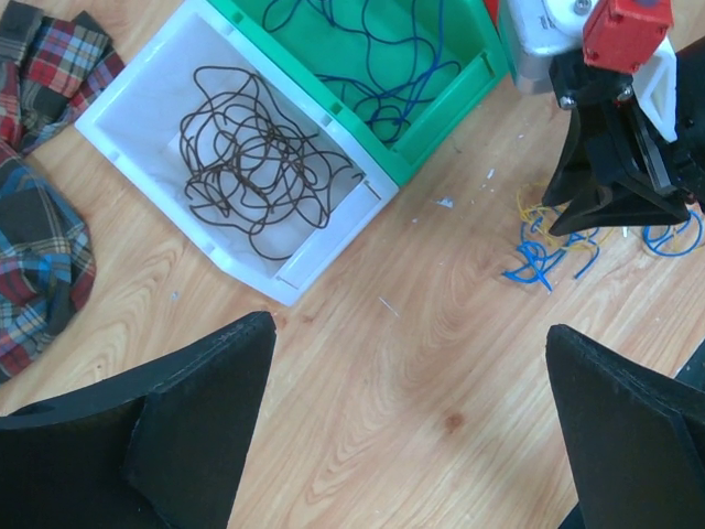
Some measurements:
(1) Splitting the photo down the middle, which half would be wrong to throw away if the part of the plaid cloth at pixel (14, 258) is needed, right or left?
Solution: left
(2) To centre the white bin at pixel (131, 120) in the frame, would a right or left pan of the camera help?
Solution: left
